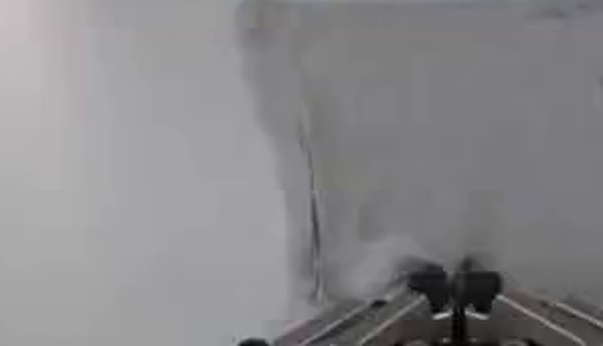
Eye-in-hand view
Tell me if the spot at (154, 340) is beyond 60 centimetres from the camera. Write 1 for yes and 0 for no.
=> 0
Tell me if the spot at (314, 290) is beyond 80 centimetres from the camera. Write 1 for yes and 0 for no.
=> 0
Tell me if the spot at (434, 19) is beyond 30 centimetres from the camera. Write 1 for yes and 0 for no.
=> 1
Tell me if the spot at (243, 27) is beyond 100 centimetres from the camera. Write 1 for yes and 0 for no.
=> 0
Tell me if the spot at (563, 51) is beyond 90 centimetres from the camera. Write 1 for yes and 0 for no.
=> 0
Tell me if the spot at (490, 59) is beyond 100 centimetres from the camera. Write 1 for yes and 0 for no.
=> 0
